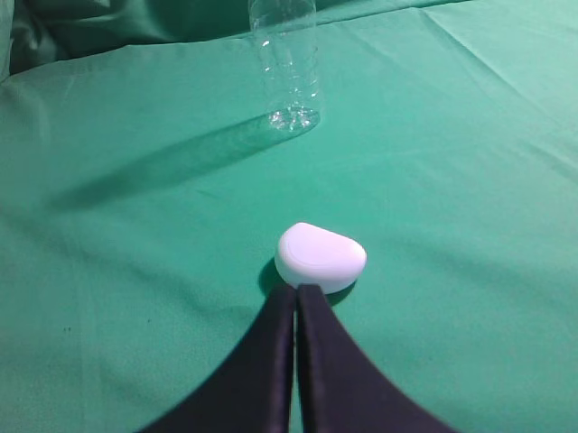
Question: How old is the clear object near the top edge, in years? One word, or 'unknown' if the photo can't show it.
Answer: Unknown

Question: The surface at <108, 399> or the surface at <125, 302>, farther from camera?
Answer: The surface at <125, 302>.

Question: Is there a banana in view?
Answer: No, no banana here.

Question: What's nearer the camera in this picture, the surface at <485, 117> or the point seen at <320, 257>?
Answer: The point seen at <320, 257>.

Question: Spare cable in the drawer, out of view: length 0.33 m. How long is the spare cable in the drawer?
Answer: 0.33 m

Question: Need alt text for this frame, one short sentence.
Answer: A smooth, pale rounded object and a clear bottle-like object sit on a green surface.

